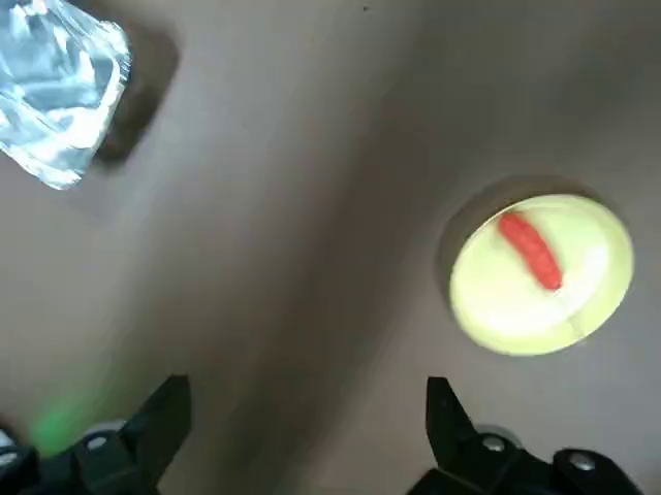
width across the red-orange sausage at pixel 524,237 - 28 millimeters.
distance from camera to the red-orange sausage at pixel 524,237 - 396 millimeters.
